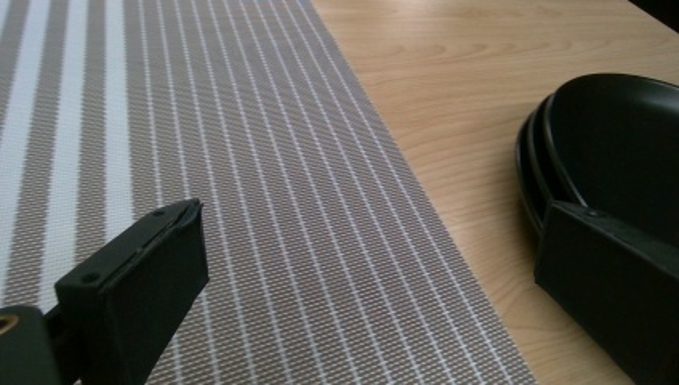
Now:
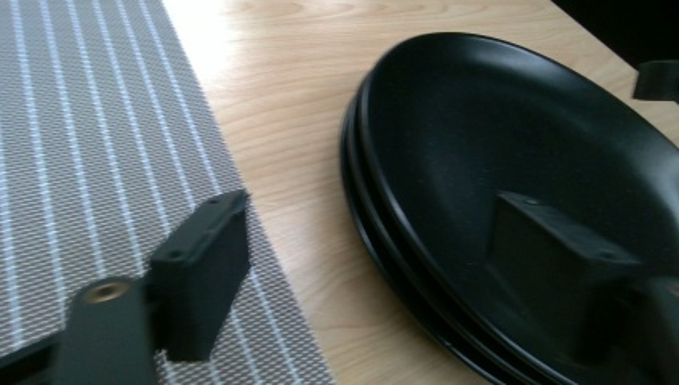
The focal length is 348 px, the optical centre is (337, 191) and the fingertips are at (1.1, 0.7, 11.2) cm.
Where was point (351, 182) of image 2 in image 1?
[534, 199]
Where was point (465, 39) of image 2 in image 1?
[632, 80]
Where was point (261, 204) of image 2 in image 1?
[446, 218]
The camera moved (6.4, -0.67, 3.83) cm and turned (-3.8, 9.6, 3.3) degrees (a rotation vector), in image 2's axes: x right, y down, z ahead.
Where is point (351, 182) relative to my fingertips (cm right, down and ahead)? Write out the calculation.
Match in image 1: (534, 199)
Lens distortion: small
Corrected for the turn = (534, 199) rotated by (3.8, -9.6, -3.3) degrees = (463, 167)
Parallax in x = 463 - 351 = 112 px
Pixels from centre = 463 - 337 = 126 px
Depth = (focal length · move right - pixels from centre · move ahead) / parallax = (348 · 6.4 - 126 · 3.83) / 112 = (2227.2 - 482.58) / 112 = 1744.62 / 112 = 15.6 cm
Right of the camera = (x - centre x) · depth / focal length = (351 - 337) · 15.6 / 348 = 0.6 cm
Down from the camera = (y - centre y) · depth / focal length = (182 - 191) · 15.6 / 348 = -0.4 cm
Offset = (right, down, depth) - fingertips = (0.6, -0.4, 15.6) - (1.1, 0.7, 11.2) = (-0.5, -1.1, 4.4) cm
Between the fingers? no
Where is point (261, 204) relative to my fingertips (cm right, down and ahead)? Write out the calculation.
Match in image 1: (446, 218)
Lens distortion: small
Corrected for the turn = (446, 218) rotated by (3.8, -9.6, -3.3) degrees = (385, 190)
Parallax in x = 385 - 261 = 124 px
Pixels from centre = 385 - 337 = 48 px
Depth = (focal length · move right - pixels from centre · move ahead) / parallax = (348 · 6.4 - 48 · 3.83) / 124 = (2227.2 - 183.84) / 124 = 2043.36 / 124 = 16.5 cm
Right of the camera = (x - centre x) · depth / focal length = (261 - 337) · 16.5 / 348 = -3.6 cm
Down from the camera = (y - centre y) · depth / focal length = (204 - 191) · 16.5 / 348 = 0.6 cm
Offset = (right, down, depth) - fingertips = (-3.6, 0.6, 16.5) - (1.1, 0.7, 11.2) = (-4.7, -0.1, 5.3) cm
Between the fingers? no
